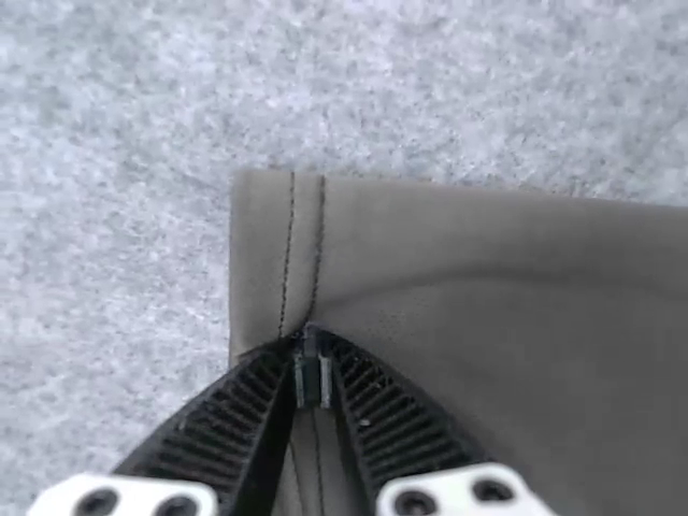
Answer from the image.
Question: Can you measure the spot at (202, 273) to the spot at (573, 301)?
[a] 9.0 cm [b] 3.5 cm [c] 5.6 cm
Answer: [a]

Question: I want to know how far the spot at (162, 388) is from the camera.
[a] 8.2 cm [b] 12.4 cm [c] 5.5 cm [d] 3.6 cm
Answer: [b]

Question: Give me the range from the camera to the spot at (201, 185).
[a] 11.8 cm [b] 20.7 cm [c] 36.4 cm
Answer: [a]

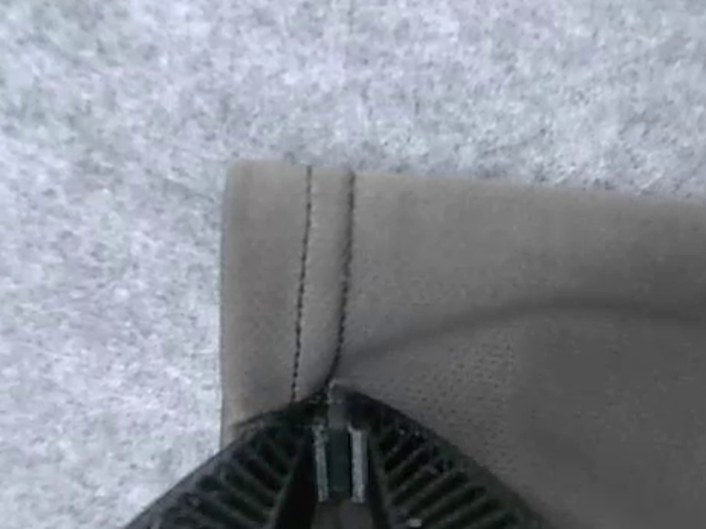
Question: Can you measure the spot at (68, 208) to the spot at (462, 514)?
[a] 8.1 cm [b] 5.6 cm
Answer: [a]

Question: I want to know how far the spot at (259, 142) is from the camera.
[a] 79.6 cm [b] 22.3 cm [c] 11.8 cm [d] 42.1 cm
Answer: [c]

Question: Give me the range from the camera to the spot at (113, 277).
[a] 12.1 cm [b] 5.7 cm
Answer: [a]

